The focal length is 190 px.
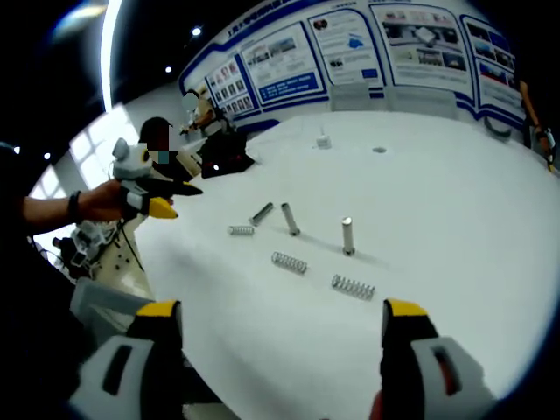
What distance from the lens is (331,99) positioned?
1.642m

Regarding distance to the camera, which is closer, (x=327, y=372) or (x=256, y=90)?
(x=327, y=372)

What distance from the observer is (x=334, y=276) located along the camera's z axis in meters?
0.201

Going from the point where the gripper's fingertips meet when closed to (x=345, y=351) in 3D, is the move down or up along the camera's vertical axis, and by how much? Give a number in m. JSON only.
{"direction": "down", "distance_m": 0.072}

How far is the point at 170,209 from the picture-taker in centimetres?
20.9

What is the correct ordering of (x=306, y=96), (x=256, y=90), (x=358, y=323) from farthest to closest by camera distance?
(x=256, y=90)
(x=306, y=96)
(x=358, y=323)

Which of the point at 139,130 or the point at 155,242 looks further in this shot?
the point at 139,130

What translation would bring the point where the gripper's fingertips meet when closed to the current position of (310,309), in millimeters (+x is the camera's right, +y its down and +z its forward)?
(27, 43, 64)

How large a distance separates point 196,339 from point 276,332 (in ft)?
0.380

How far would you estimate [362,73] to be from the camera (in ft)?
4.569

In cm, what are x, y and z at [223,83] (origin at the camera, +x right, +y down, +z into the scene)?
(-106.6, -239.1, 253.1)

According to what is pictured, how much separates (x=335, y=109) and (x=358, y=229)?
1.869 metres

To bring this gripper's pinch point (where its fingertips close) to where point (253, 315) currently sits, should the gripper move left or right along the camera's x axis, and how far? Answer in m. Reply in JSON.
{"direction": "left", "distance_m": 0.041}

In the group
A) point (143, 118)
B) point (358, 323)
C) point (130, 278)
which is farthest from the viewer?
point (143, 118)

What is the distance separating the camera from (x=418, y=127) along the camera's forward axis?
49.8 cm

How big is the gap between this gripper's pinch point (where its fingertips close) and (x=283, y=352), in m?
0.087

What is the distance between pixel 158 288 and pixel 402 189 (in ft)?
1.648

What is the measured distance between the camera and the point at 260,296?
0.728ft

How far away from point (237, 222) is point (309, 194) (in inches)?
6.09

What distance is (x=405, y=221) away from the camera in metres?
0.233

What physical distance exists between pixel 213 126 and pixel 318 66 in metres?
1.586

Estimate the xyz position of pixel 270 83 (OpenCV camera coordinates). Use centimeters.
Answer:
(-17.6, -191.6, 213.2)

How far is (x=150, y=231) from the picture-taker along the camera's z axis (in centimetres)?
48.7

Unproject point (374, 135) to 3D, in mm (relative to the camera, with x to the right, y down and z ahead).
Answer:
(304, -273, 517)

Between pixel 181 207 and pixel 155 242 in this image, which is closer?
pixel 155 242

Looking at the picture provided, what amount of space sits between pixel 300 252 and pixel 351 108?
6.116 feet

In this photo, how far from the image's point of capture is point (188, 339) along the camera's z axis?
0.188m
